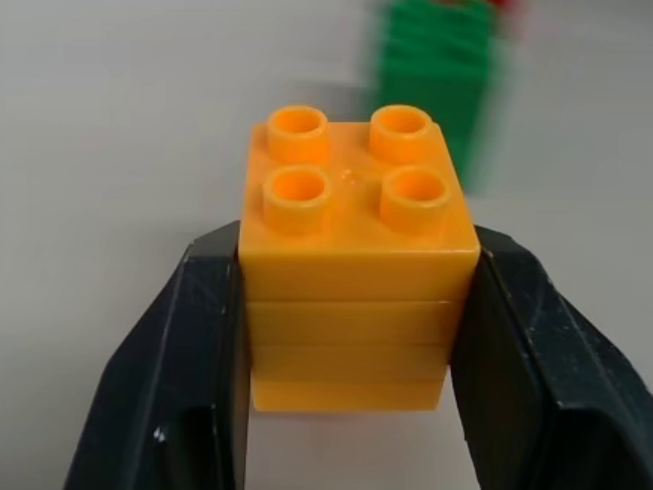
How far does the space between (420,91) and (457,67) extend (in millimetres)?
10

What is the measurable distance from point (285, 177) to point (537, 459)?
0.05 meters

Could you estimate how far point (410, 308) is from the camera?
0.280ft

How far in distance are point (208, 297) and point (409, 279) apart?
27 millimetres

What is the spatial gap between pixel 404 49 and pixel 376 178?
0.229 ft

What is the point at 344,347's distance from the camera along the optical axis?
90 mm

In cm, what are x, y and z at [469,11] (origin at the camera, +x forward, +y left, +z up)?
(15.3, -3.7, 6.1)

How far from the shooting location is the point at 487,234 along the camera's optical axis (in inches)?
3.38

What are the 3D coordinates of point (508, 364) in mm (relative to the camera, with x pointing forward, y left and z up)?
(71, -21, -14)

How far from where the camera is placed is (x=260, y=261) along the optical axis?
7.9 cm

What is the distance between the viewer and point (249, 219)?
0.269ft

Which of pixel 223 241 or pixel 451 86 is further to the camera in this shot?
pixel 451 86

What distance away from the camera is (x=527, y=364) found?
0.220ft

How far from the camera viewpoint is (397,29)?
0.15 m

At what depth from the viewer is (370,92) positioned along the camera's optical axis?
148 millimetres

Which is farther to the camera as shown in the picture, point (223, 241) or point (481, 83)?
point (481, 83)

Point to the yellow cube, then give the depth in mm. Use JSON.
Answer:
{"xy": [355, 255], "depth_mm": 78}
